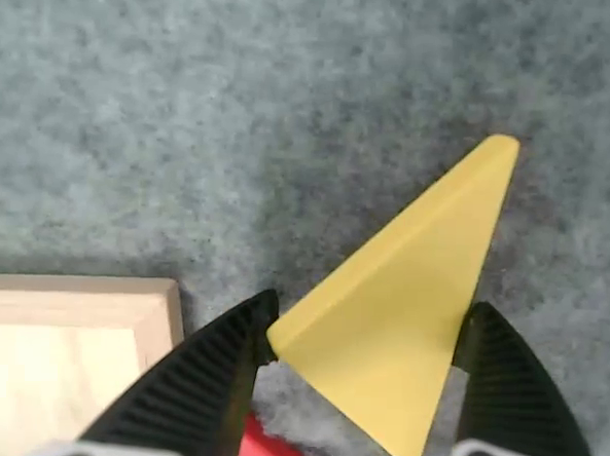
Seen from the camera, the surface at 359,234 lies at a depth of 0.118m.
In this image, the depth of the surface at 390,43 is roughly 0.103m.
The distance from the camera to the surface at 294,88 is 0.107m.
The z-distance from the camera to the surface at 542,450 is 0.076m.
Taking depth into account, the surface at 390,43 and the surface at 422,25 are 0.008m apart.
